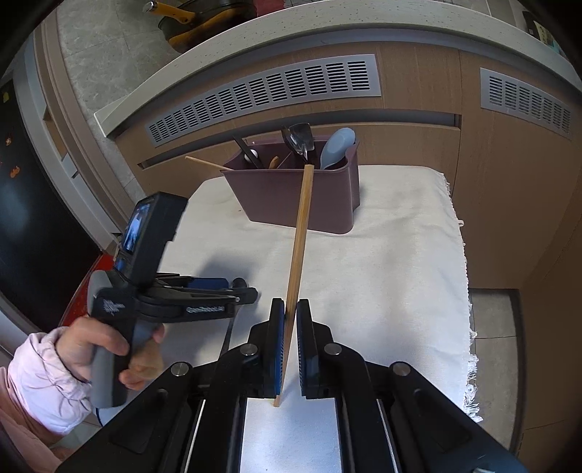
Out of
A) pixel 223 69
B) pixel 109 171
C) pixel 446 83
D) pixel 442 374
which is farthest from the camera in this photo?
pixel 109 171

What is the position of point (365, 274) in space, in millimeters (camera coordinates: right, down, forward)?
(87, 32, 246)

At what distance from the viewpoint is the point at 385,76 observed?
0.263 metres

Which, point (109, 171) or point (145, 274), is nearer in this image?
point (145, 274)

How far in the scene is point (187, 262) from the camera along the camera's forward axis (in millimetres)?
344

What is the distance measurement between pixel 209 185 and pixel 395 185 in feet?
1.391

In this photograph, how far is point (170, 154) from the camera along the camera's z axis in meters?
0.538

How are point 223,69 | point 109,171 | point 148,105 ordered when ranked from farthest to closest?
point 109,171 → point 148,105 → point 223,69

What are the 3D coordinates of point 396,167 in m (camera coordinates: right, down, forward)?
(0.202, -0.149, 0.371)

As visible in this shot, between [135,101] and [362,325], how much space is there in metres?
0.672

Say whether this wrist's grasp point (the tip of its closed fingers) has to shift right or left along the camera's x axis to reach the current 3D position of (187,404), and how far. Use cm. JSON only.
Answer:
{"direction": "left", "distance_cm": 3.4}

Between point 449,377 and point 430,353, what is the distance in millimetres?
33

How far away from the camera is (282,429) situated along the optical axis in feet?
0.507

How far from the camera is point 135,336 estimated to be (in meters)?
0.145

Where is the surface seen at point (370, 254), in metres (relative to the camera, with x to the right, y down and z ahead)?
(0.099, 0.010, 0.263)

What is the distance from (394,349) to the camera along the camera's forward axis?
0.585 feet

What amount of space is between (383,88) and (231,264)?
0.379 m

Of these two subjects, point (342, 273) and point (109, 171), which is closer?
point (342, 273)

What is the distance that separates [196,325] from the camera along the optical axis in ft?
0.849

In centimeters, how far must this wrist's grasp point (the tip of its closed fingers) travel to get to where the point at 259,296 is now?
14.4

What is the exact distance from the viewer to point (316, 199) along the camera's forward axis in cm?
27.0

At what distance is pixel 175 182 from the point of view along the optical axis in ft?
1.989

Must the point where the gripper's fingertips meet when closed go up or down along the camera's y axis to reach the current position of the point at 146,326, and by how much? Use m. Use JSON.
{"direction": "down", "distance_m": 0.031}

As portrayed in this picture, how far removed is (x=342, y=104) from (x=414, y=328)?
0.361 m

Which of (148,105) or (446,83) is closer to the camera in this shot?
(446,83)

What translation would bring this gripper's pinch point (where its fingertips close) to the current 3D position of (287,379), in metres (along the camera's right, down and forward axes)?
(-0.003, 0.092, 0.061)

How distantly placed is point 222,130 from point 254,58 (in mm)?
182
